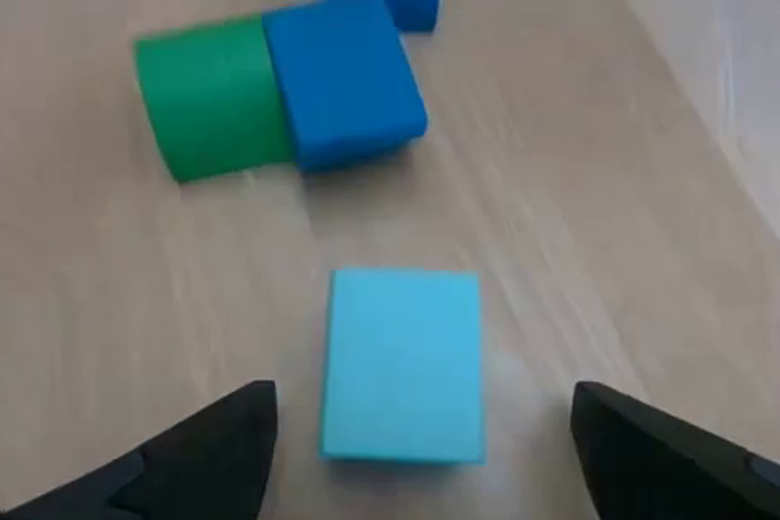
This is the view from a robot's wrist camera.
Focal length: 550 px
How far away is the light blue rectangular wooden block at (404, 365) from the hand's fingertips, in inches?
It measures 0.5 in.

